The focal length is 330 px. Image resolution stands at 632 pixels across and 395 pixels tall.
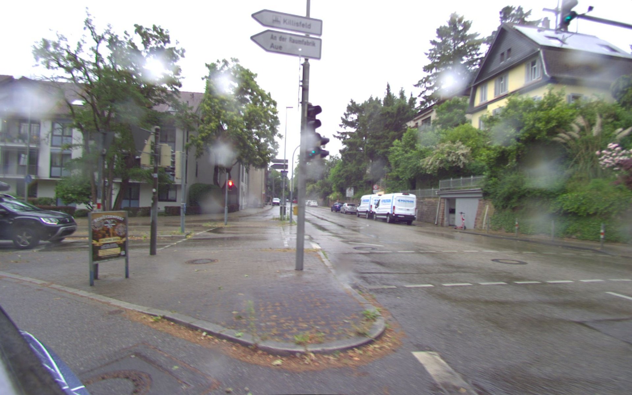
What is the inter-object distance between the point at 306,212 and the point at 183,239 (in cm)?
822

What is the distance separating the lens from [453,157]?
90.3 ft

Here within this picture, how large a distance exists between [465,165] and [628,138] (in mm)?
10634

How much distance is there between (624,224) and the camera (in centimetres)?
1353

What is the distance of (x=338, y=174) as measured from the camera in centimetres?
5948

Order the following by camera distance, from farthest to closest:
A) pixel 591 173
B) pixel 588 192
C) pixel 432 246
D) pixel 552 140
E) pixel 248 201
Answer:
1. pixel 248 201
2. pixel 552 140
3. pixel 591 173
4. pixel 588 192
5. pixel 432 246

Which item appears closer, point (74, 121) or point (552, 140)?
point (552, 140)

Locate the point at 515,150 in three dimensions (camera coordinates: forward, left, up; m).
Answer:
(19.15, -11.94, 2.59)

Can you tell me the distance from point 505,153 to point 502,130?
57.1 inches

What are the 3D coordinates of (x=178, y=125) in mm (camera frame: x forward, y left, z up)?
(26146, 10527, 5474)

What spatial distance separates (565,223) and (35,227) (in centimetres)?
2162

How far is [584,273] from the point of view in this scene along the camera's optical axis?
15.1 m

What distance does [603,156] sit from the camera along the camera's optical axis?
56.6ft

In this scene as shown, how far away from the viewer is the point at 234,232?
17.4 meters

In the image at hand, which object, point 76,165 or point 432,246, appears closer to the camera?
point 432,246

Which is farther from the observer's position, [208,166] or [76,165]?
[208,166]

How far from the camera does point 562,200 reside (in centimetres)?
1607

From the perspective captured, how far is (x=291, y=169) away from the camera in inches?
905

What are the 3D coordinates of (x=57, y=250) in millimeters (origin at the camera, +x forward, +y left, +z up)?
(10349, 8000, -1644)

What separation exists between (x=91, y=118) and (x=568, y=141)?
33666mm

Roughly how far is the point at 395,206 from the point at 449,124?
54.4ft

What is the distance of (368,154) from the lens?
44661mm

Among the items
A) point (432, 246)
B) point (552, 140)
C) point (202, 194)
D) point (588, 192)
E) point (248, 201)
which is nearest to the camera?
point (432, 246)
